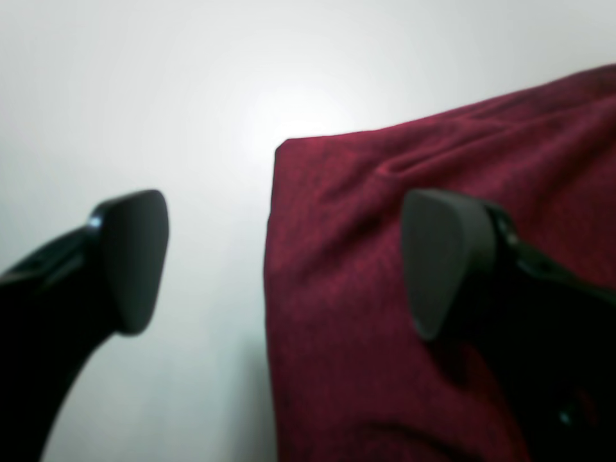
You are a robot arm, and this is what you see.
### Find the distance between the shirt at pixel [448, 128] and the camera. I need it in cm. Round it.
Looks like 15cm.

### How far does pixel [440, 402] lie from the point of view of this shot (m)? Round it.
It's about 0.12m away.

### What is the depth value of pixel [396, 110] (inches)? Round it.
Maybe 7in.

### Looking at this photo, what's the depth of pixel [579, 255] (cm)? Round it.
It's 12cm away.

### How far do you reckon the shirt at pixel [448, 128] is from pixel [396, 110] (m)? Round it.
Around 0.03m, point to point.

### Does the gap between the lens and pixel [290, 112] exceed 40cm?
No.

